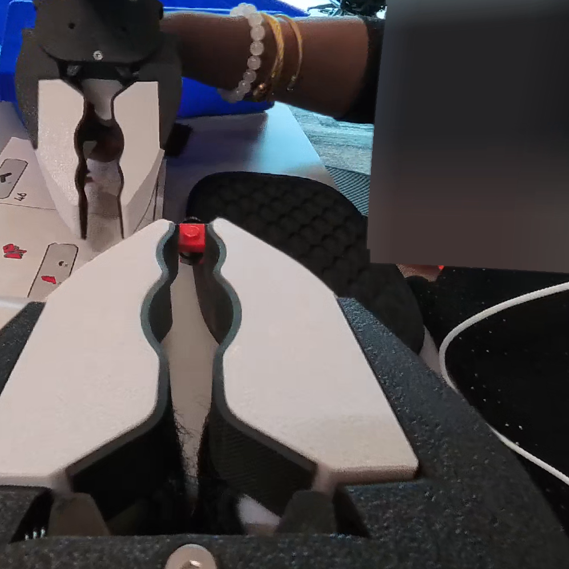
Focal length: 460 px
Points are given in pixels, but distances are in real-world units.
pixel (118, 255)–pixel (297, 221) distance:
216 millimeters
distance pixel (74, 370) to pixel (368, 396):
49 millimeters
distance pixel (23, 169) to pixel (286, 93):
218 millimeters
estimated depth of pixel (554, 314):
247 millimeters
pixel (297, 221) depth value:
312 millimeters
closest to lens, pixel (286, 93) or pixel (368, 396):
pixel (368, 396)
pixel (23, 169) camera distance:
306 millimeters
